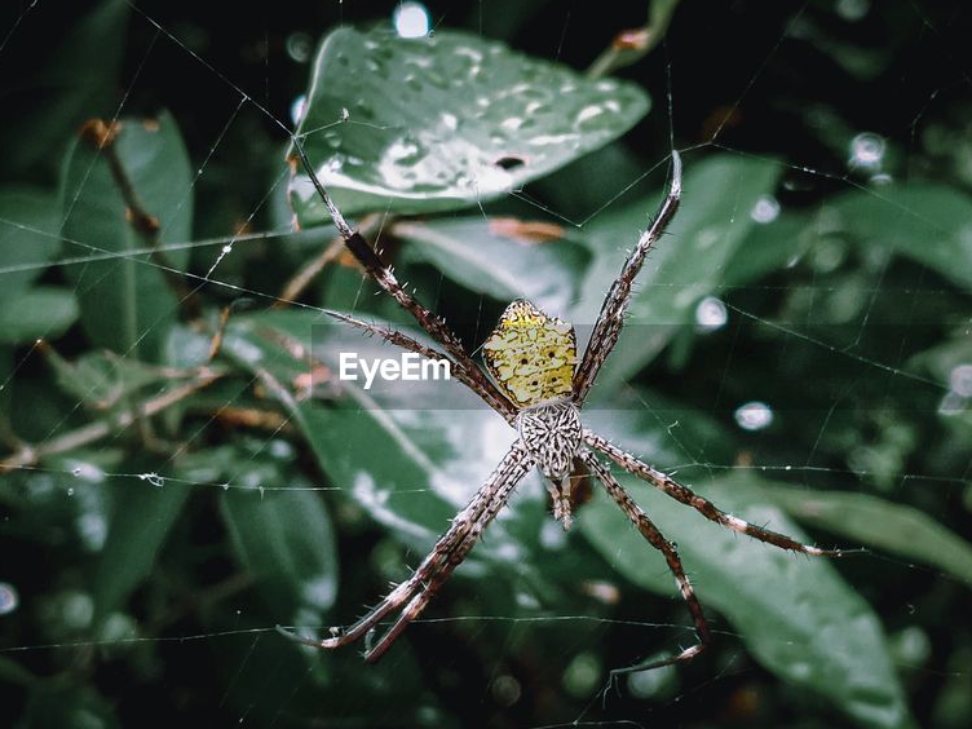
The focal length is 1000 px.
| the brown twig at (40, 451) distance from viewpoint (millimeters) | 113 |
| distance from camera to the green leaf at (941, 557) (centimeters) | 11.7 |
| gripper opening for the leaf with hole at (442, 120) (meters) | 0.019 |
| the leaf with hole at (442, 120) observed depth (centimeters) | 10.8 |
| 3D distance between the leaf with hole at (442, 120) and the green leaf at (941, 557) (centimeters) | 7.6 |
